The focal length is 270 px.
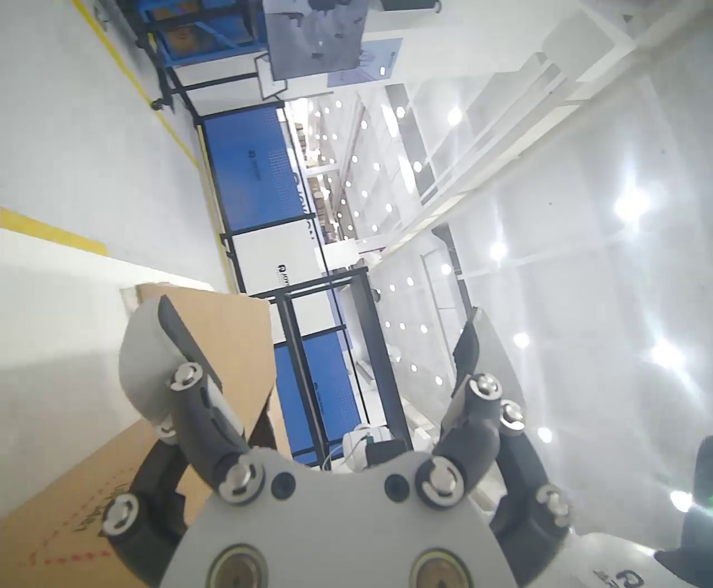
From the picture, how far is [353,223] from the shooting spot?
6.004 m

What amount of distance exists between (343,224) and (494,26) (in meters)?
3.895

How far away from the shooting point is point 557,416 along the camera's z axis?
4.409m

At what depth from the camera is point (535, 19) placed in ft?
8.971

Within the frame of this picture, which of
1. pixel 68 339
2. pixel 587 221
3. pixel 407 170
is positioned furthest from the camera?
pixel 407 170

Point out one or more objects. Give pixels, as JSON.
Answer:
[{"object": "cardboard", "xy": [233, 341]}]

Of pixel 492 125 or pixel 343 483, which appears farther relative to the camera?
pixel 492 125

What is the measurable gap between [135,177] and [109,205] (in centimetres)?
40.8

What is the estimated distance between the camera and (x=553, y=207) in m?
4.088

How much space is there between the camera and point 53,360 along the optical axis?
21.5 cm

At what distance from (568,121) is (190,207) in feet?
17.917

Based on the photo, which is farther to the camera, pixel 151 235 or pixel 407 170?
pixel 407 170

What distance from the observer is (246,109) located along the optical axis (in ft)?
9.779

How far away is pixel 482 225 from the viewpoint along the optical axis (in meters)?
5.127

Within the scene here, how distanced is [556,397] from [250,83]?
6.369 metres

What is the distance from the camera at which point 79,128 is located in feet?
3.570

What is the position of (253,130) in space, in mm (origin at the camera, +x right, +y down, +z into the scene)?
(-994, -1929, 2981)

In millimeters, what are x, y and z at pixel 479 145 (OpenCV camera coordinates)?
(2389, -2640, 4468)
